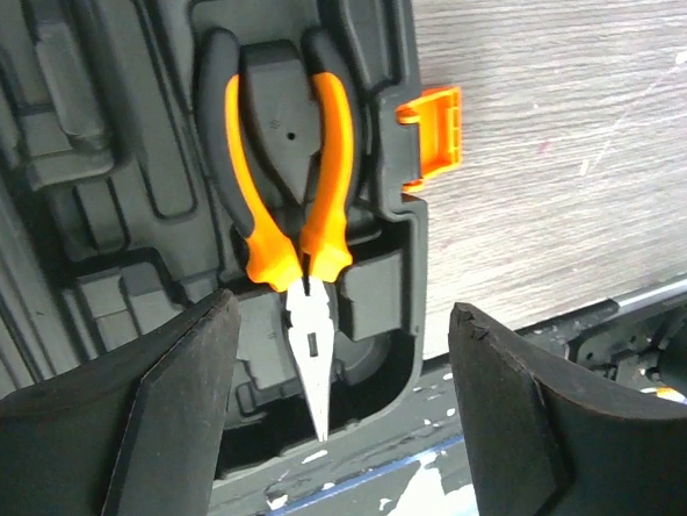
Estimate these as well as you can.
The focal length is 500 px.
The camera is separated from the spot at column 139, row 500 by 0.08 meters.
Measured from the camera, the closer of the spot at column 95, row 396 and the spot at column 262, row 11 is the spot at column 95, row 396.
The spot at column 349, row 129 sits 0.19 meters from the camera.
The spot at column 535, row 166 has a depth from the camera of 0.27 meters.
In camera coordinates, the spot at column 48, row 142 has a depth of 0.16 meters.
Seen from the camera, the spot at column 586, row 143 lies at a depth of 0.27 meters.
